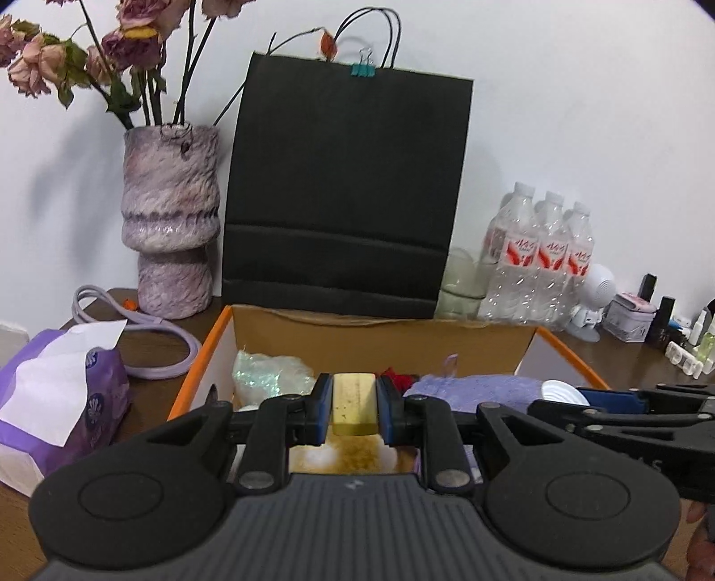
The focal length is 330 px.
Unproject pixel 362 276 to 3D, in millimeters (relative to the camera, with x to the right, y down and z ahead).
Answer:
(8, -28, 379)

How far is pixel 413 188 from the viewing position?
1.120ft

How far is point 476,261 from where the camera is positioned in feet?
1.610

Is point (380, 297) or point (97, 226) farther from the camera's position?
point (97, 226)

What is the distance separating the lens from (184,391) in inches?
6.85

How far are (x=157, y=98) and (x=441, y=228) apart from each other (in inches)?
13.81

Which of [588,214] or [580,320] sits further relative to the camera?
[580,320]

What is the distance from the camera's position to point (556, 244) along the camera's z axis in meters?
0.440

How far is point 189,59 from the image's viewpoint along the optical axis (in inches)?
9.49

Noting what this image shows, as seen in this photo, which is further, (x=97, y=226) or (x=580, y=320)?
(x=580, y=320)

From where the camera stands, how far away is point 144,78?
24.1 cm

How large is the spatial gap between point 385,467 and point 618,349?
552mm

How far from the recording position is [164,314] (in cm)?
37.6

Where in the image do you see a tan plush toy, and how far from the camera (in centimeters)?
(344,456), 16.8 centimeters

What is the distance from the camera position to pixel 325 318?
0.990 ft

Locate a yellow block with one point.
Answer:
[354, 402]

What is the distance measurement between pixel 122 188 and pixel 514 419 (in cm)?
56.6

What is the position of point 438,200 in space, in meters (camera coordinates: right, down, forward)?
(0.090, -0.109, 0.343)

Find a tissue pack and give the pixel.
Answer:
[58, 402]

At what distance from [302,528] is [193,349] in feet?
1.062
